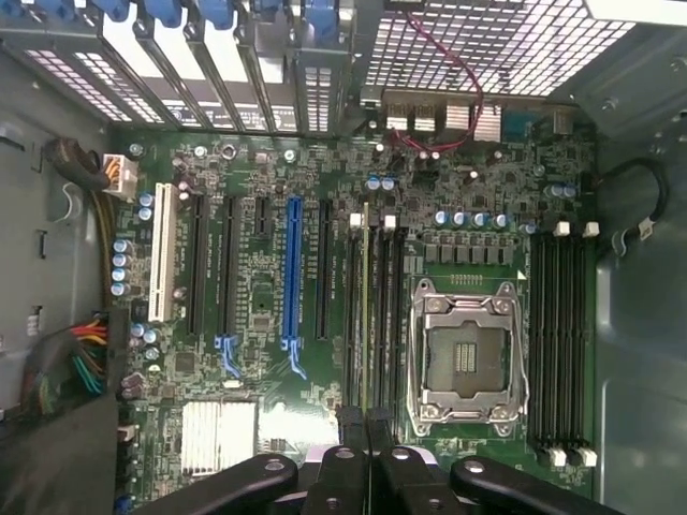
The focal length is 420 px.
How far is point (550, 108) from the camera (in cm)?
26.8
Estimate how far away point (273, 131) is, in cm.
27.6
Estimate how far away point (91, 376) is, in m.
0.240
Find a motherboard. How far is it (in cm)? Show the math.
Location: (302, 278)
Opposite edges: (131, 314), (593, 308)
Span in the image = √((593 - 131)² + (314 - 308)²) = 462 px
True span ≈ 30.8 cm
Distance = focal length · true span / span in the image = 420 · 30.8 / 462 = 28.0 cm
